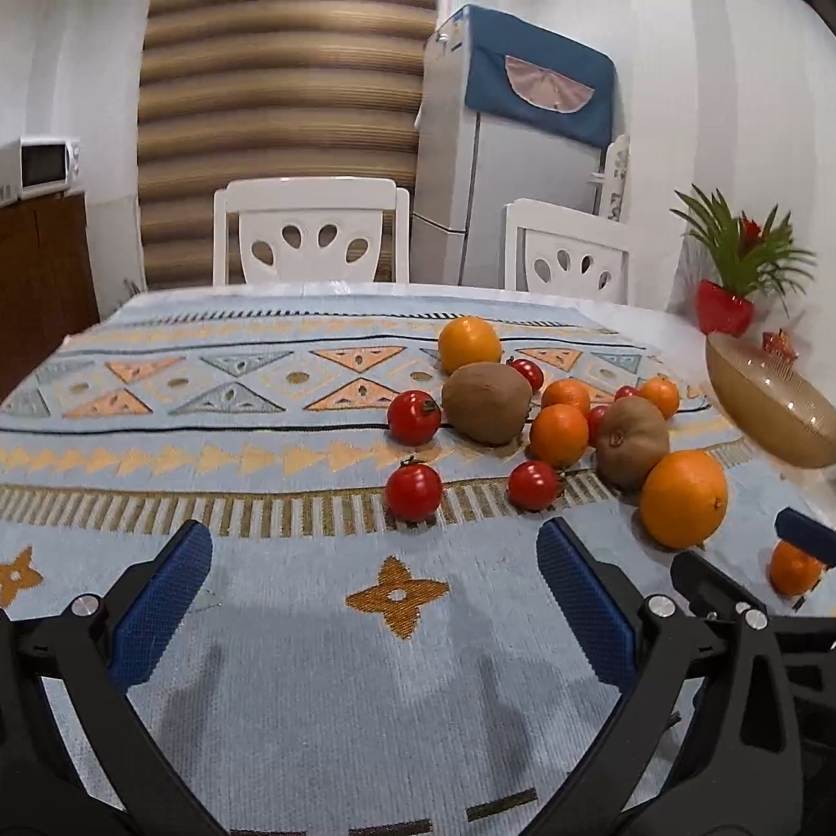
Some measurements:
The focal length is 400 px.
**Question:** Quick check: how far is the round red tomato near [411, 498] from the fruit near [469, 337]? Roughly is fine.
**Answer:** 17 centimetres

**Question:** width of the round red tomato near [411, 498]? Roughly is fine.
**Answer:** 3 centimetres

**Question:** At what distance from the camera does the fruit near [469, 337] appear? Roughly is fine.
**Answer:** 31 centimetres

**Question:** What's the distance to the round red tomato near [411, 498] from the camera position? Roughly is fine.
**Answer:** 19 centimetres

